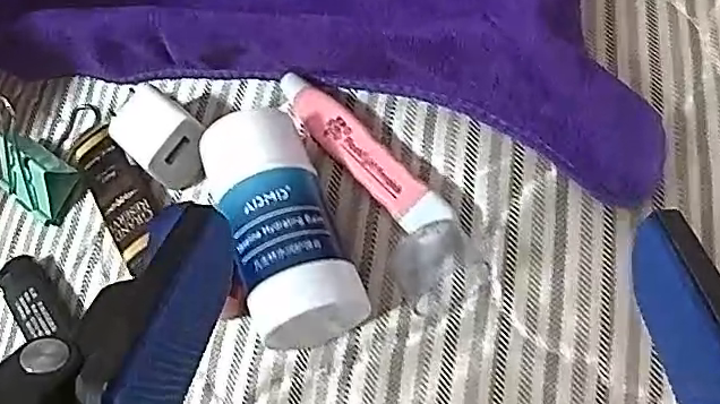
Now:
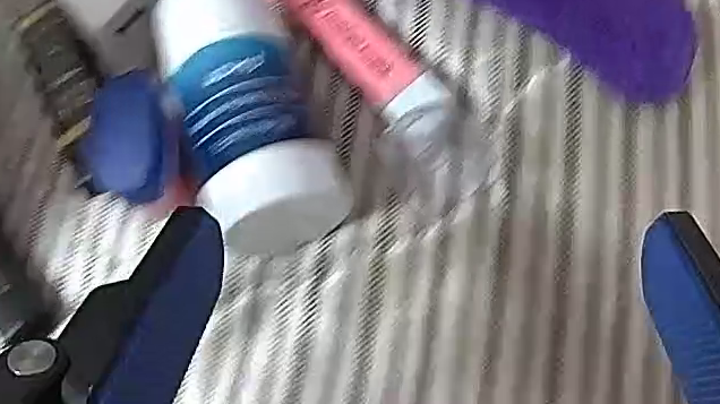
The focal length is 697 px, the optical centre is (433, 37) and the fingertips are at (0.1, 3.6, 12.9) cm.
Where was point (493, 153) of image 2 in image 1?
[492, 256]
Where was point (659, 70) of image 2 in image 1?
[635, 176]
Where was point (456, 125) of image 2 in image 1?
[460, 234]
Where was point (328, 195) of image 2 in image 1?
[355, 303]
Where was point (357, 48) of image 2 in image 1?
[372, 170]
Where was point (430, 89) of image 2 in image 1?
[437, 205]
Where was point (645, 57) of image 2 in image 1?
[622, 164]
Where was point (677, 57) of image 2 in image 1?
[651, 162]
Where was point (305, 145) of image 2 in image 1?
[333, 263]
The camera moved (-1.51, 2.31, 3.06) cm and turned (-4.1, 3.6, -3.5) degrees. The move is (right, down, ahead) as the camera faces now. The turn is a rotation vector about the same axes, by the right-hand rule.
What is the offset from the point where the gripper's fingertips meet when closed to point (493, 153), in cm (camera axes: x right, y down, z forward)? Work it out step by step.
In image 1: (492, 256)
Lens distortion: small
Without the rotation = (492, 256) rotated by (4.1, -3.6, 3.5) degrees = (436, 204)
Parallax in x = 436 - 493 = -57 px
Pixels from centre = 436 - 433 = 3 px
Depth = (focal length * move right - pixels from centre * move ahead) / parallax = (697 * (-1.51) - 3 * 3.06) / (-57) = (-1052.47 - 9.18) / (-57) = -1061.65 / (-57) = 18.6 cm
Right of the camera = (x - centre x) * depth / focal length = (493 - 433) * 18.6 / 697 = 1.6 cm
Down from the camera = (y - centre y) * depth / focal length = (153 - 37) * 18.6 / 697 = 3.1 cm
From the fingertips = (right, down, depth) - fingertips = (1.6, 3.1, 18.6) - (0.1, 3.6, 12.9) = (1.5, -0.5, 5.7) cm
Would closing now pinch that exact spot? no
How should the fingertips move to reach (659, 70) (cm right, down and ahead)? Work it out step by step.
In image 1: (635, 176)
Lens distortion: small
Without the rotation = (635, 176) rotated by (4.1, -3.6, 3.5) degrees = (579, 133)
Parallax in x = 579 - 659 = -80 px
Pixels from centre = 579 - 433 = 146 px
Depth = (focal length * move right - pixels from centre * move ahead) / parallax = (697 * (-1.51) - 146 * 3.06) / (-80) = (-1052.47 - 446.76) / (-80) = -1499.23 / (-80) = 18.7 cm
Right of the camera: about 6.3 cm
Down from the camera: about 0.9 cm
From the fingertips = (right, down, depth) - fingertips = (6.3, 0.9, 18.7) - (0.1, 3.6, 12.9) = (6.2, -2.7, 5.8) cm
Would closing now pinch that exact spot? no
